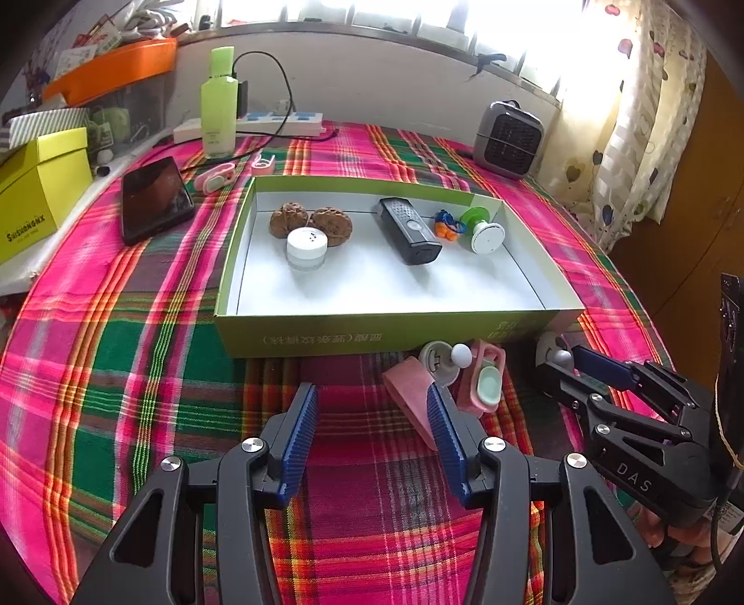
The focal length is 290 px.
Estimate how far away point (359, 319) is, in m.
0.130
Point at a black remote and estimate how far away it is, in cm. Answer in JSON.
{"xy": [409, 230], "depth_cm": 20.1}
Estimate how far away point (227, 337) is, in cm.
12.3
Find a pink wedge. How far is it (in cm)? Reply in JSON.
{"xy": [412, 396], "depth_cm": 13.2}
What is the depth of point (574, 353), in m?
0.171
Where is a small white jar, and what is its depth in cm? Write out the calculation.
Position in the image: (306, 247)
Opposite edges: (286, 249), (327, 249)
Span in the image = 327 - 286 = 41 px
Physical span ≈ 2.7 cm
Depth = focal length * physical span / span in the image = 290 * 2.7 / 41 = 19.1 cm
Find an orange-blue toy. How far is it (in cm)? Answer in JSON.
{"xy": [447, 225], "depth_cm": 23.1}
